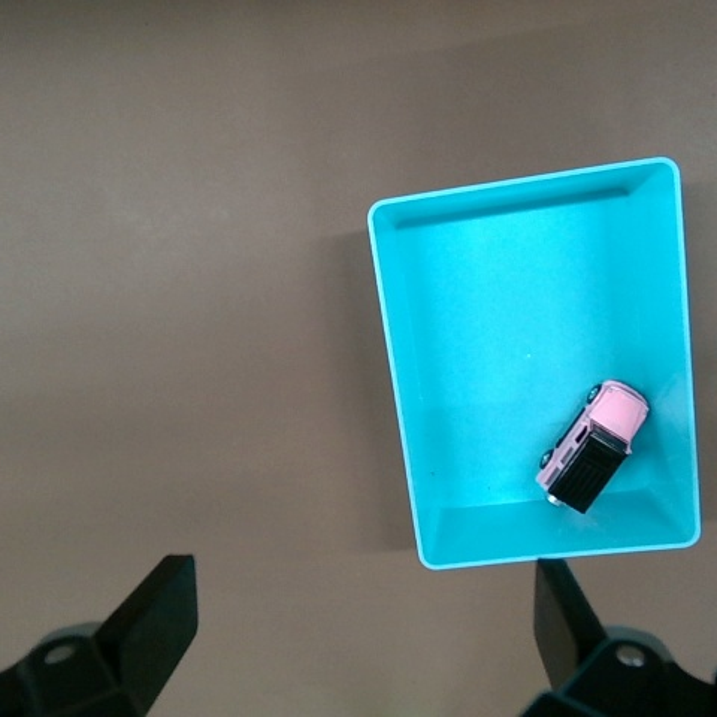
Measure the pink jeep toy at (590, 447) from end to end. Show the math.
Real size ≈ 12.8 cm
Edges: (552, 501), (633, 389)
Apparent size = √((633 - 552)² + (501 - 389)²) = 138 px
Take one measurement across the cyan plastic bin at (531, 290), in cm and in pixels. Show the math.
Real size ≈ 24.8 cm
Edges: (395, 391), (689, 349)
Apparent size = √((689 - 395)² + (391 - 349)²) = 297 px
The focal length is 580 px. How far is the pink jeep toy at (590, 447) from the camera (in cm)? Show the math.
Distance from the camera = focal length × real size / apparent size = 580 × 12.8 / 138 = 53.8 cm
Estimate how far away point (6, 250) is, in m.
0.61
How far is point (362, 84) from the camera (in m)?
0.55
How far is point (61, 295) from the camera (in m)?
0.61
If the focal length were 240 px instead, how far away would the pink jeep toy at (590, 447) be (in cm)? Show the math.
Distance from the camera = focal length × real size / apparent size = 240 × 12.8 / 138 = 22.3 cm
